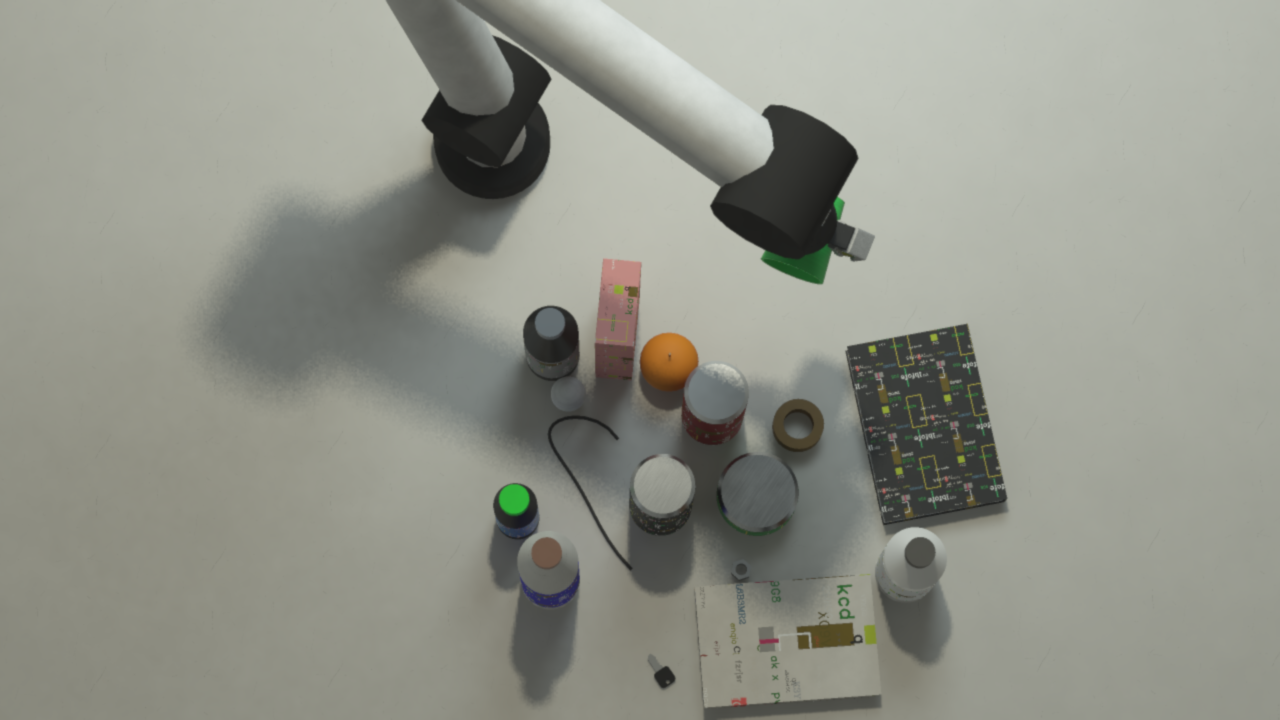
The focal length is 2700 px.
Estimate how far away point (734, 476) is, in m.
2.82
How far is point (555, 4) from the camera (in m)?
2.34
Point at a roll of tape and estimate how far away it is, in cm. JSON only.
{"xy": [799, 408], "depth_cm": 284.9}
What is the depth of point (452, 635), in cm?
281.1
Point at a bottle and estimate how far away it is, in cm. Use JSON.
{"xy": [549, 570], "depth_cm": 265.4}
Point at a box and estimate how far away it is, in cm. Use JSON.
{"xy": [617, 319], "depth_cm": 272.4}
